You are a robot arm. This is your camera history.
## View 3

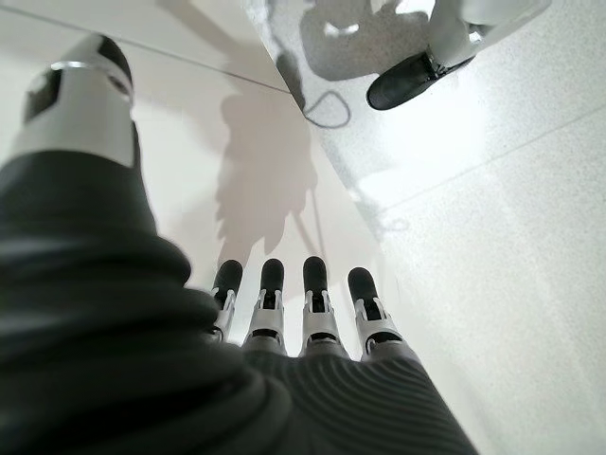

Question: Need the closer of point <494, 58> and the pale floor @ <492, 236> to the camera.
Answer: Point <494, 58>

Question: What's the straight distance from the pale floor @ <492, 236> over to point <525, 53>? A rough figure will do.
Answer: ~30 cm

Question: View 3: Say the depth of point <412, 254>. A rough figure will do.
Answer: ~59 cm

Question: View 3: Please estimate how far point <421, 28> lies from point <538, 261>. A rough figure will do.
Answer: ~45 cm

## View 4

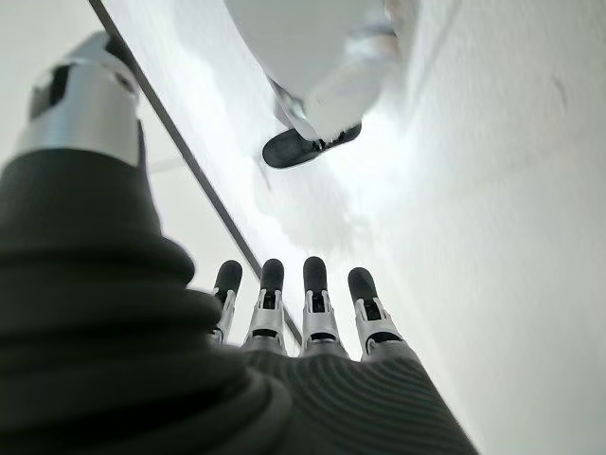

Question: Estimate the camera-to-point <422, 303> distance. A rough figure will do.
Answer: ~57 cm

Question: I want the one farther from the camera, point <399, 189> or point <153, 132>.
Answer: Point <399, 189>

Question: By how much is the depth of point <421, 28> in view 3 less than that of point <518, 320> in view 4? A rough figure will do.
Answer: 8 cm

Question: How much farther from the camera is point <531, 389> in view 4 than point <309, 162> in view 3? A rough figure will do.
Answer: 18 cm

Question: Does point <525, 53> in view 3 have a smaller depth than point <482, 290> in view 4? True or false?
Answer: True

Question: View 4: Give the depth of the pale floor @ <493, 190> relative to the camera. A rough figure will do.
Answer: ~50 cm

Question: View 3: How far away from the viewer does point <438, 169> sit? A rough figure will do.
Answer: ~53 cm

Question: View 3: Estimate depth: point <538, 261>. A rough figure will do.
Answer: ~54 cm

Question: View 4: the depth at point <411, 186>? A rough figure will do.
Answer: ~51 cm

